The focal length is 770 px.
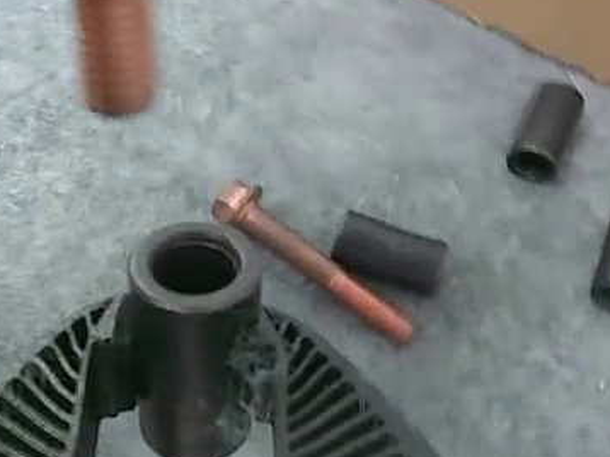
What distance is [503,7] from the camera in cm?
30.4

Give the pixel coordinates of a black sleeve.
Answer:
(191, 297)

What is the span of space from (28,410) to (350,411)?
0.043 meters

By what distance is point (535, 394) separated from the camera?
0.246 meters

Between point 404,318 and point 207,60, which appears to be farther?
point 207,60

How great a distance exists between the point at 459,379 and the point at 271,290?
0.064 m

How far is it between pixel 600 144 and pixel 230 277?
0.701ft

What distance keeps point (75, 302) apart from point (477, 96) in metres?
0.168

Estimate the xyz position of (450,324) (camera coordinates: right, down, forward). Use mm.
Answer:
(46, 31, 254)

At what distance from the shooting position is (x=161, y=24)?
0.989 feet

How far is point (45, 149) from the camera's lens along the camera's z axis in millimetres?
269

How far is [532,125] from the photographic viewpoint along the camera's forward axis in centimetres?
27.8

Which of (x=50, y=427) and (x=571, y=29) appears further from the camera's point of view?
(x=571, y=29)

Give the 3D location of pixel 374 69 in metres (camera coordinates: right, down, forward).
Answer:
(0.027, -0.062, 0.301)

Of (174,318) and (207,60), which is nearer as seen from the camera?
(174,318)

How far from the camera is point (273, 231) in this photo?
0.248 m

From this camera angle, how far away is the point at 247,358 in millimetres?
116

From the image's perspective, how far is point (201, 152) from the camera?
27.5cm
